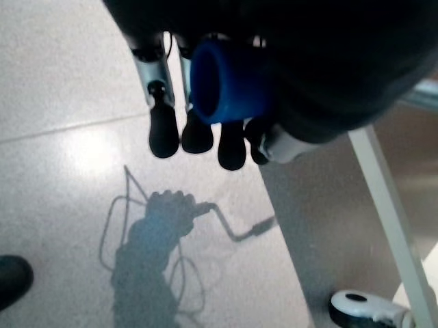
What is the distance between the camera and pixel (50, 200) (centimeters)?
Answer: 33.5 centimeters
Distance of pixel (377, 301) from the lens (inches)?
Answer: 17.3 inches
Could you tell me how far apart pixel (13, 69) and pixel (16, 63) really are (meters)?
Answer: 0.012 meters
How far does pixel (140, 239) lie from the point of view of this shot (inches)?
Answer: 15.3 inches
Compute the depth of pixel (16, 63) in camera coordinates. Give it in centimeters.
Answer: 34.1 centimeters
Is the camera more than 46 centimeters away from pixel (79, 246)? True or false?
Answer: false
